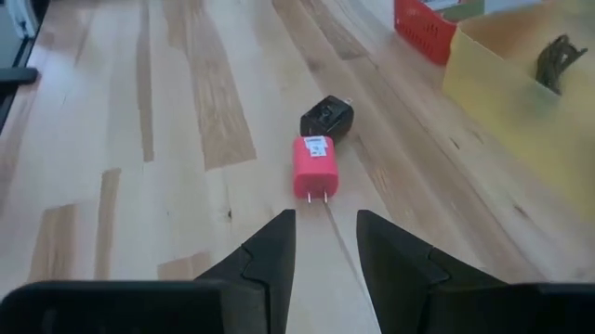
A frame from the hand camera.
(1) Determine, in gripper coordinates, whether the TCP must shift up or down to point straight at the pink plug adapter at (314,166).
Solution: Down
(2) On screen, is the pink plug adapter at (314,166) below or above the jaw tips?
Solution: Above
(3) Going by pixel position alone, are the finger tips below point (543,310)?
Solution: No
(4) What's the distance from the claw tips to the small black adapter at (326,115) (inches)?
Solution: About 6.5 inches
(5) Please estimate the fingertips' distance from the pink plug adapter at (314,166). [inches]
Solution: About 4.6 inches
